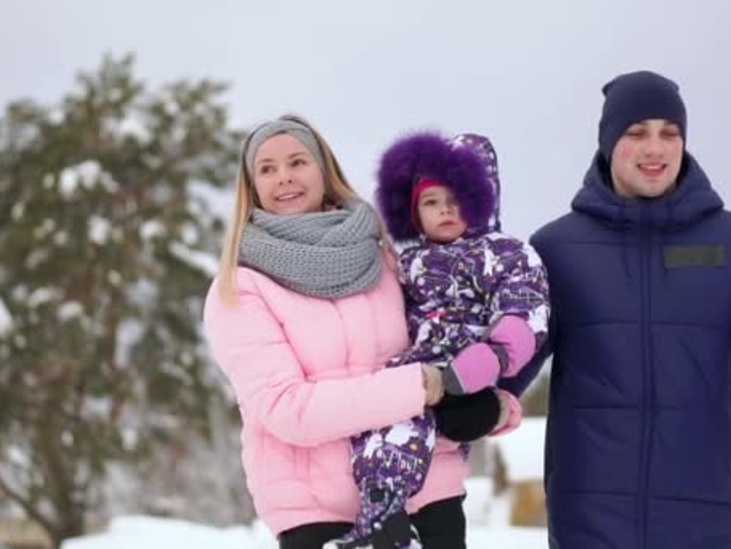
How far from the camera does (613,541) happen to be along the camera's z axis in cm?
254

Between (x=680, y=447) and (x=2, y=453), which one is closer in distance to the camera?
(x=680, y=447)

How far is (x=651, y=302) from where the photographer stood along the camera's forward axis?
2.57 meters

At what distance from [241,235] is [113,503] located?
47.4 ft

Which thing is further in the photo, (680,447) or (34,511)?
(34,511)

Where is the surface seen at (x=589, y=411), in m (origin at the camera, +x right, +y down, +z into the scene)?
(0.52, 0.32, 2.61)

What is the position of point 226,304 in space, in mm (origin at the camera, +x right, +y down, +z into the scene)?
(-299, 64, 2415)

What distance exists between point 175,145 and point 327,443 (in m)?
13.3

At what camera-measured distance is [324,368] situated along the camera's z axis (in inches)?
94.7

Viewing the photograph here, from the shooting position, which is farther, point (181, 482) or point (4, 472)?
point (181, 482)

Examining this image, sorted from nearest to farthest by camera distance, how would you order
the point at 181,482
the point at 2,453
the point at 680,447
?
1. the point at 680,447
2. the point at 2,453
3. the point at 181,482

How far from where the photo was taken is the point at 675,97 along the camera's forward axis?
265cm

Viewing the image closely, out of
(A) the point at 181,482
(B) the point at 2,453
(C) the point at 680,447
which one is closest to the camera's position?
(C) the point at 680,447

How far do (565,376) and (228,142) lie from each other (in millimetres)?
13309

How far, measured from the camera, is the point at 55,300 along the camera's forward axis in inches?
540

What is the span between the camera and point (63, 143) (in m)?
14.6

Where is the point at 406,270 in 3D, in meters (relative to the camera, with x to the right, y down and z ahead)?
(0.09, -0.01, 2.57)

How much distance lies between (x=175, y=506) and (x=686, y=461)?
1640 centimetres

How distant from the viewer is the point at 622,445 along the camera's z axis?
2551 millimetres

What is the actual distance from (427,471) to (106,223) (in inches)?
490

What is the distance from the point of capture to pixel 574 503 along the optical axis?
2620mm

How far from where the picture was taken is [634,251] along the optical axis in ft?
8.60

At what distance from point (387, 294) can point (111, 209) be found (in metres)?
12.6
